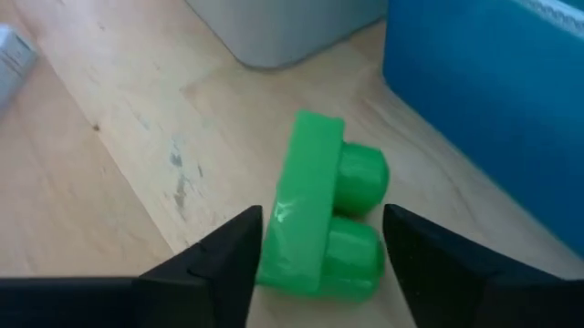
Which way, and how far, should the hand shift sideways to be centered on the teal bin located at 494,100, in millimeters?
right: 61 mm

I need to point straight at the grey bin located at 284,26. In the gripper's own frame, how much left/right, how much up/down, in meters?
left: 0.016 m; up: 0.068 m

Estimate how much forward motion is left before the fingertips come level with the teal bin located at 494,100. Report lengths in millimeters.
11 mm

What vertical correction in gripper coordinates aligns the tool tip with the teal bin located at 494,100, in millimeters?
up: 40 mm

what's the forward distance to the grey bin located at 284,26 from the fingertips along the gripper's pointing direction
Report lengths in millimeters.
66 mm

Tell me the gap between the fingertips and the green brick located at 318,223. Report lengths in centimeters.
1.8 cm

